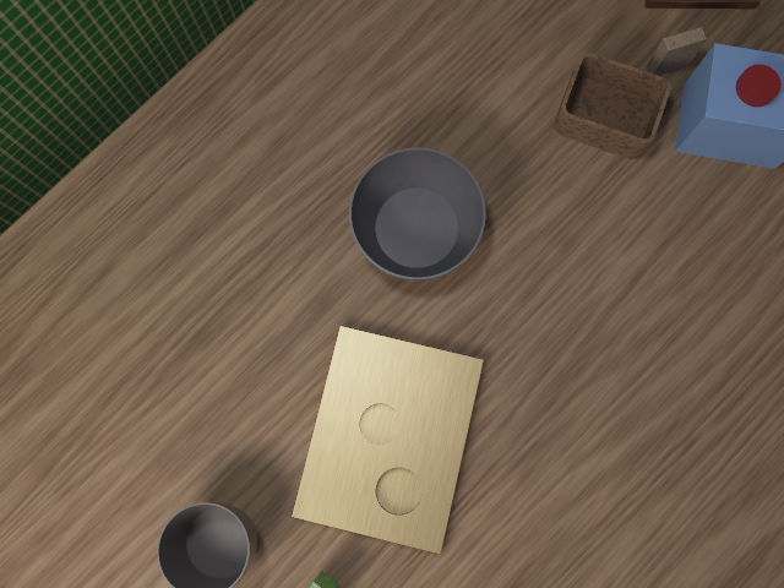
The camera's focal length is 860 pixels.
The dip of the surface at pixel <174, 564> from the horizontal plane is 86 degrees.
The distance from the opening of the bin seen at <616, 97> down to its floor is 3.5 cm.
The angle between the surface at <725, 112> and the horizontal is 1 degree.
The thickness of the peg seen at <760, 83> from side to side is 2.9 cm.
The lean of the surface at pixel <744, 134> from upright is 0 degrees.
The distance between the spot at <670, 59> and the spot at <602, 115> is 6.7 cm.
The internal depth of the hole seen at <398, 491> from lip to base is 0.9 cm.
